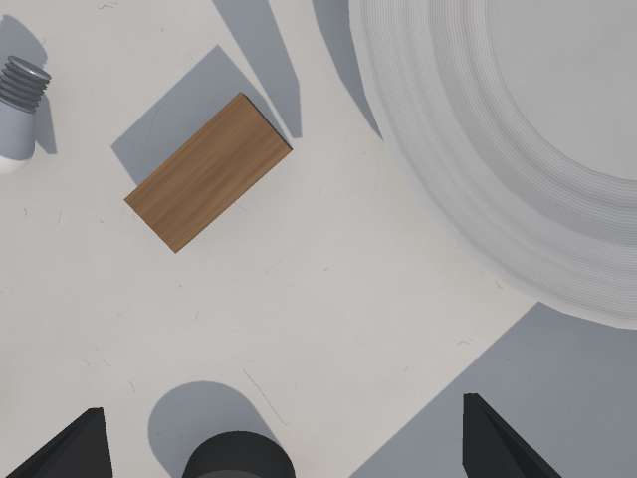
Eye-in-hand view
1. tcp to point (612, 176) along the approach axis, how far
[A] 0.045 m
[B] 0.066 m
[B] 0.066 m
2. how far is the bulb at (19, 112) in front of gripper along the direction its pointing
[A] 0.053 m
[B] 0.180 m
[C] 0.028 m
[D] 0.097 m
[A] 0.053 m
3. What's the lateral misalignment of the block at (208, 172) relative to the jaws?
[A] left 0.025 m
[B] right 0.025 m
[A] left 0.025 m
